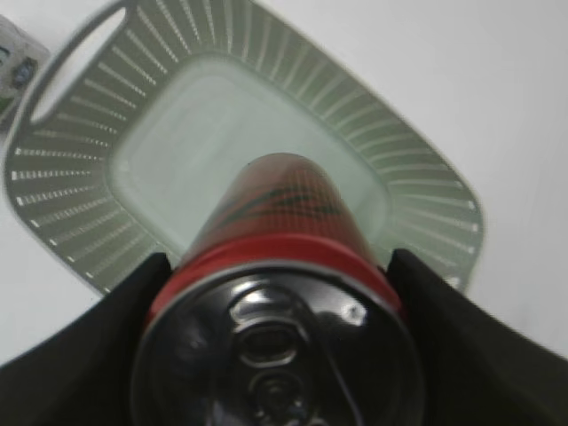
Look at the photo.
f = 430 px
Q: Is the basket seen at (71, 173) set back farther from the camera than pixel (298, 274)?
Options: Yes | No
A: Yes
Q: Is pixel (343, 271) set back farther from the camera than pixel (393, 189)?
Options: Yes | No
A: No
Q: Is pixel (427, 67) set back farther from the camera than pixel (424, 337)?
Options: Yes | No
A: Yes
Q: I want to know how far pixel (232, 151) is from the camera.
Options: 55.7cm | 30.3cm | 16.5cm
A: 30.3cm
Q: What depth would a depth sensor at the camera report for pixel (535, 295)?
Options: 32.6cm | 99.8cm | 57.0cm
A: 32.6cm
